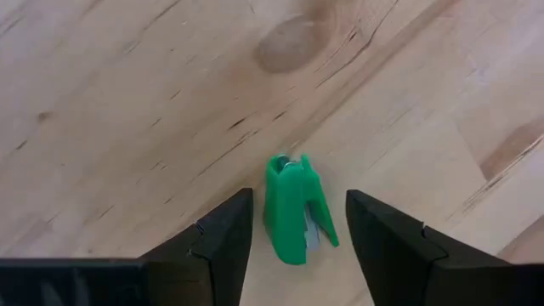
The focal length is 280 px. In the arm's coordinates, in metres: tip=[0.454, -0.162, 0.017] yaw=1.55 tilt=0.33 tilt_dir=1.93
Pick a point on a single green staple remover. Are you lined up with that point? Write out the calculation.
Single green staple remover: pixel (294, 208)
Going straight down, the gripper lands at: (299, 203)
Offset right in the picture ≈ -0.005 m
Offset up in the picture ≈ 0.001 m
Picture right, in the arm's axes = (cos(yaw), sin(yaw)) = (cos(1.55), sin(1.55)) = (0.021, 1.000)
Picture up, in the arm's axes = (-sin(yaw), cos(yaw)) = (-1.000, 0.021)
Move = offset right * picture right + offset up * picture up = -0.005 * (0.021, 1.000) + 0.001 * (-1.000, 0.021) = (-0.001, -0.005) m
Goal = tip + move = (0.454, -0.162) + (-0.001, -0.005) = (0.453, -0.167) m
Length of the move = sqrt((-0.001)^2 + (-0.005)^2) = 0.005 m
Lined up (within 0.02 m)? 0.005 < 0.02, so yes
